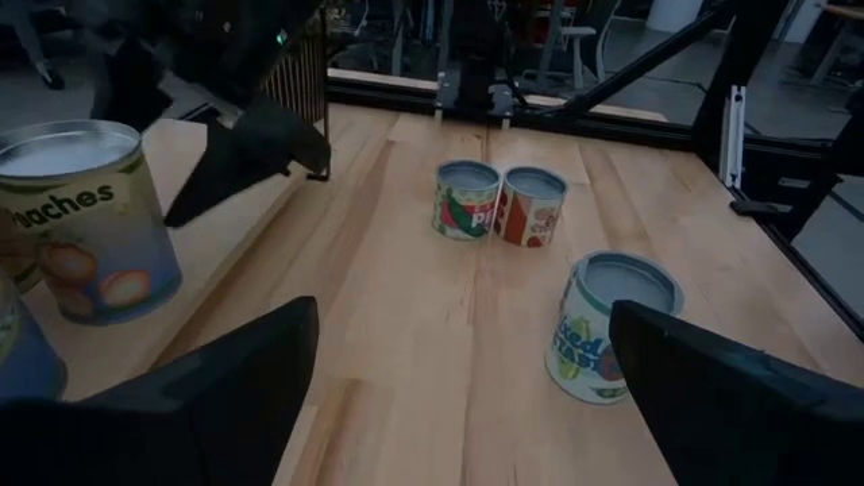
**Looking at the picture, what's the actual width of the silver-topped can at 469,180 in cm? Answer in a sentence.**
I'd put it at 5.5 centimeters.

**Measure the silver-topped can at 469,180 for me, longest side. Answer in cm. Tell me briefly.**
Around 8.1 centimeters, longest side.

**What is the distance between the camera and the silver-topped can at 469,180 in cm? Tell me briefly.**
Depth: 43.2 centimeters.

